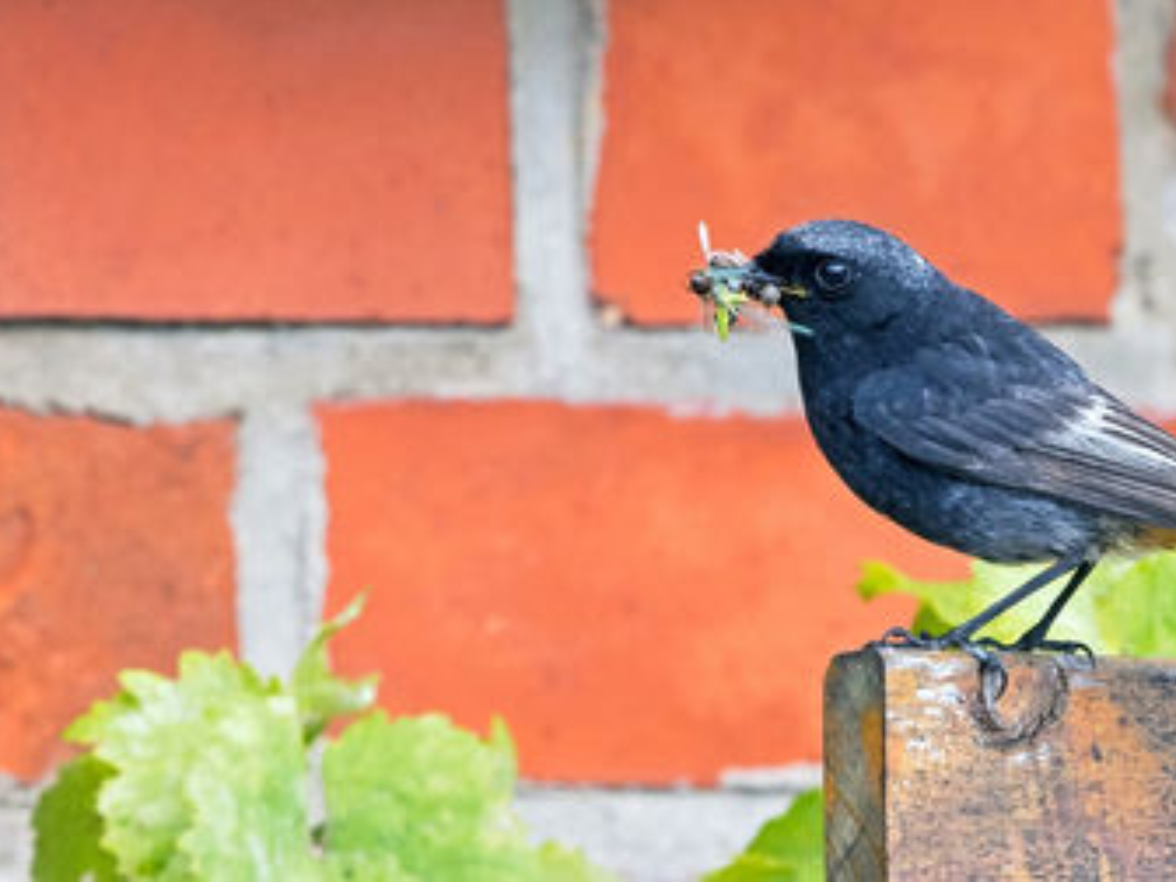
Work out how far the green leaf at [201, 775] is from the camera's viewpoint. ~68.5 centimeters.
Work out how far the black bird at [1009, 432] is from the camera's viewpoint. ~69.8 centimeters.
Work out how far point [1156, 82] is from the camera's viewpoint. ~84.2 centimeters.
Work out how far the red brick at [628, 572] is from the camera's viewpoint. ~82.2 centimeters.
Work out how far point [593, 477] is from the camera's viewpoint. ~81.8 centimeters.
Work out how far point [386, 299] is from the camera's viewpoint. ~81.3 centimeters.
